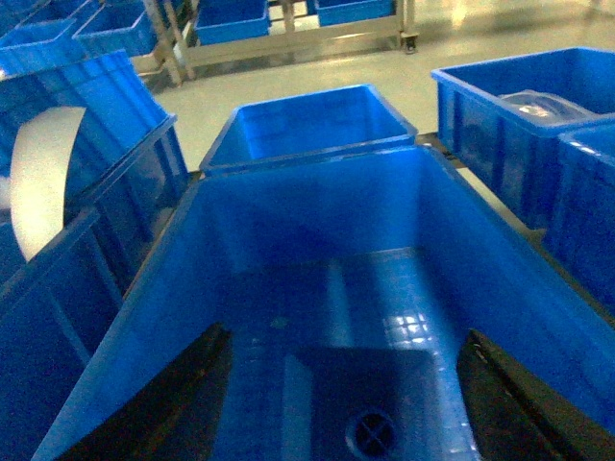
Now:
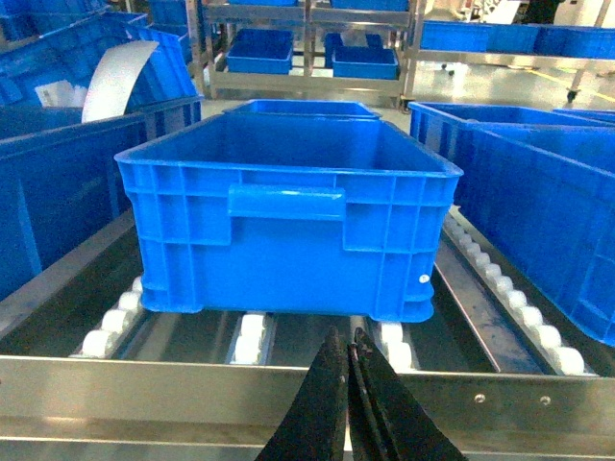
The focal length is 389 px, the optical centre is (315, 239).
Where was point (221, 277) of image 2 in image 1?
out of view
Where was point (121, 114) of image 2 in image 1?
[60, 229]
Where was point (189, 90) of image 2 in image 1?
[155, 116]
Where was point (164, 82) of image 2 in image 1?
[119, 127]
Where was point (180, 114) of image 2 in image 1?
[152, 164]
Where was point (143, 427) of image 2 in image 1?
out of view
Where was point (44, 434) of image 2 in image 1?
out of view
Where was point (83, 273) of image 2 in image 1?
out of view
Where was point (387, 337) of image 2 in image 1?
out of view
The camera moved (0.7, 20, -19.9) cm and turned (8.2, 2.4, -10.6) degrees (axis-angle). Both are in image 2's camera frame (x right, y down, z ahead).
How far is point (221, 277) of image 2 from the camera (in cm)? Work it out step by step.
In image 1: out of view, so can't triangulate
Estimated depth ≈ 39.1 cm
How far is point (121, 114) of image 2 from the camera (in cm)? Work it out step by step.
In image 1: (60, 229)
Lens distortion: small
With the camera's turn undone = (60, 229) rotated by (-8.2, -2.4, 10.6) degrees = (38, 235)
Disparity in y = 235 − 114 = 121 px
Pixels from centre = 235 − 239 = -4 px
Depth = (focal length × move down − pixels from centre × move ahead) / disparity = (389 × 20 − (-4) × (-19.9)) / 121 = (7780 − 79.6) / 121 = 7700.4 / 121 = 63.6 cm
